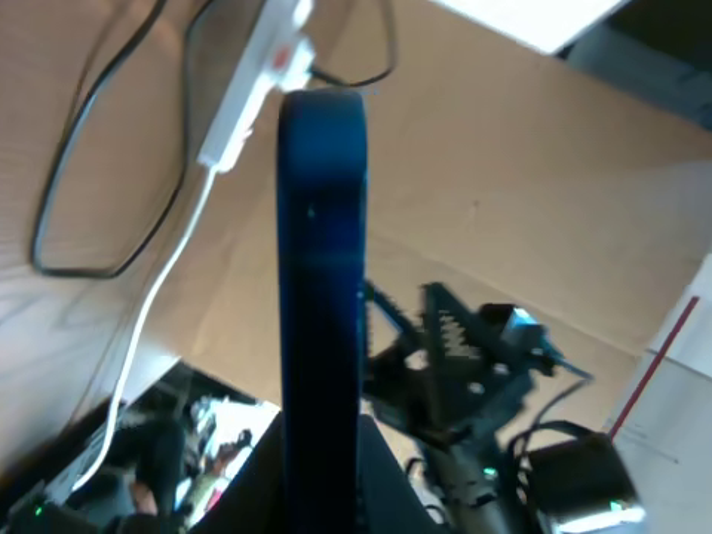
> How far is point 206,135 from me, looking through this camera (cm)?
47.7 cm
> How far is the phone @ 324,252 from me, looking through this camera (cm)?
5.8 cm
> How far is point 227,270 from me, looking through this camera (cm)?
95.0 cm
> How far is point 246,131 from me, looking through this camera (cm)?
51.2 cm
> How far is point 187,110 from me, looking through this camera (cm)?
40.5 cm
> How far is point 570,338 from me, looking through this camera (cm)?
93.0 cm
